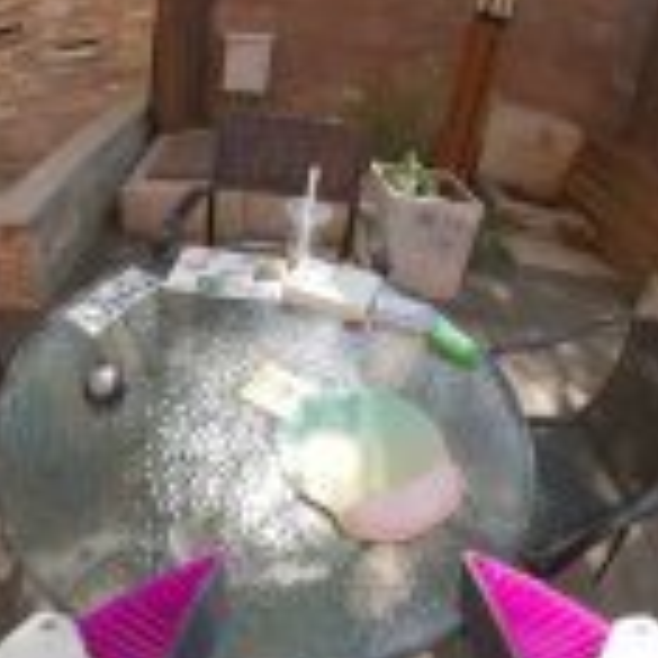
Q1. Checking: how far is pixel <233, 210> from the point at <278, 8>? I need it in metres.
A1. 1.69 meters

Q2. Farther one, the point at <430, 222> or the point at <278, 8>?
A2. The point at <278, 8>

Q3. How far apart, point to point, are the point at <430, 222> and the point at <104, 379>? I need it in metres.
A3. 1.72 meters

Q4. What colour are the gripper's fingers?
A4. The gripper's fingers are bright pink and dark grey.

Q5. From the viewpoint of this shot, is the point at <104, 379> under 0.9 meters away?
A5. Yes

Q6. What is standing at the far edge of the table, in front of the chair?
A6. a clear cup with a straw

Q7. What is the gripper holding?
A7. The gripper isn't holding anything.

